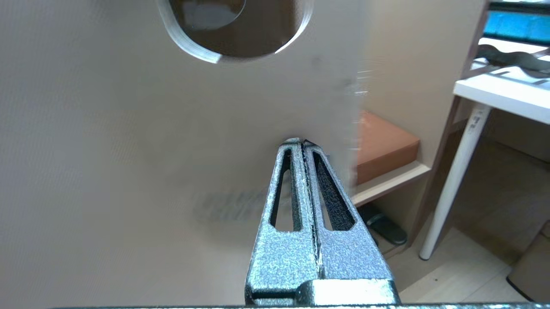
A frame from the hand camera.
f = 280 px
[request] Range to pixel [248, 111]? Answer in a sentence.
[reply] Relative to the camera, pixel [248, 111] sits at a depth of 12.8 cm.
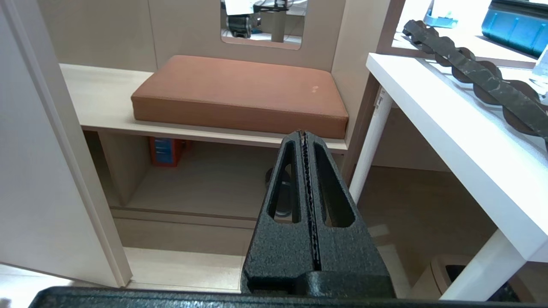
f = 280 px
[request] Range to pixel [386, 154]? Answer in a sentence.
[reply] Relative to the camera, pixel [386, 154] sits at a depth of 146.6 cm.
